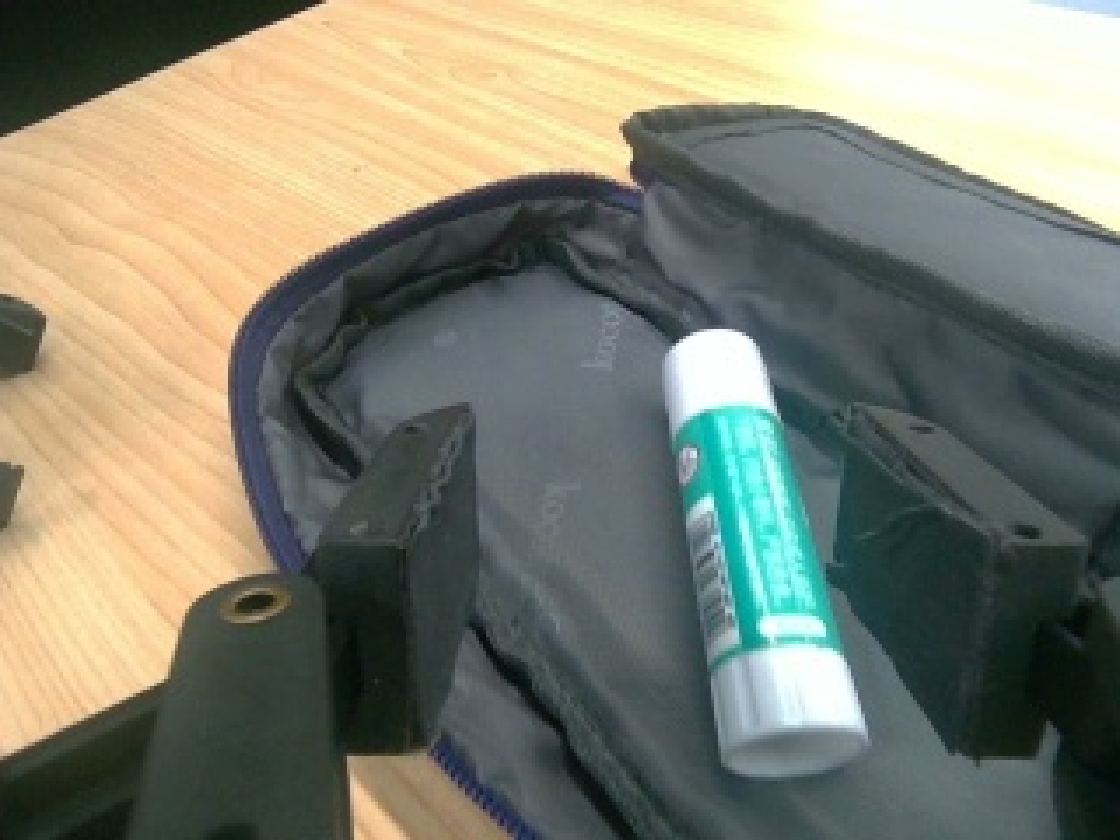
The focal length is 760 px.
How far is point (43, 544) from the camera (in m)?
0.198
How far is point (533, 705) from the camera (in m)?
0.153
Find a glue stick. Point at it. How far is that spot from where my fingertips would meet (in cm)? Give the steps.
Where the fingertips would meet: pixel (653, 463), depth ≈ 11.2 cm
Glue stick: pixel (747, 561), depth ≈ 14.5 cm
Forward = object depth - fingertip depth = 14.5 - 11.2 = 3.3 cm
Right of the fingertips ≈ 2.0 cm
Down from the fingertips ≈ 2.1 cm
Straight-line distance = sqrt(forward^2 + right^2 + down^2) = sqrt(3.3^2 + 2.0^2 + 2.1^2) = 4.4 cm
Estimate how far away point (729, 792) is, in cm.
13.8
